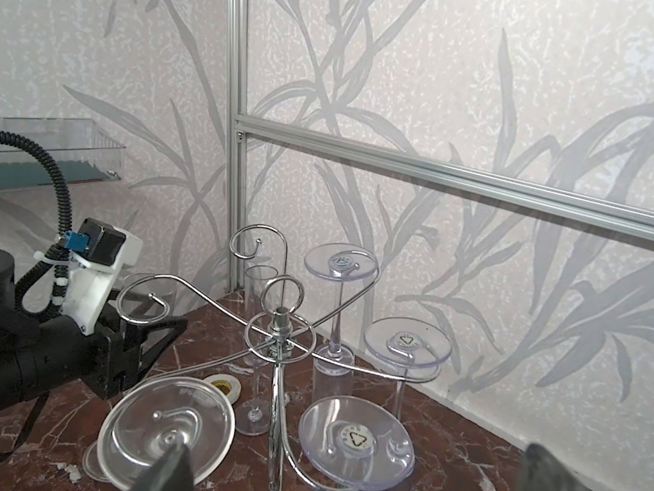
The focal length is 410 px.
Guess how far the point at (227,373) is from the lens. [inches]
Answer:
31.0 inches
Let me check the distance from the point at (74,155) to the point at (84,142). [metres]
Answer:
0.053 metres
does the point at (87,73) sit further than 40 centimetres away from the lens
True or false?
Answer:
true
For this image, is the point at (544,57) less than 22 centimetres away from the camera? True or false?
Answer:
false
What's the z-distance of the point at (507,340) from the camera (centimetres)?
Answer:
68.8 centimetres
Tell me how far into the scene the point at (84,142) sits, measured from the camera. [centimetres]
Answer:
74.4 centimetres
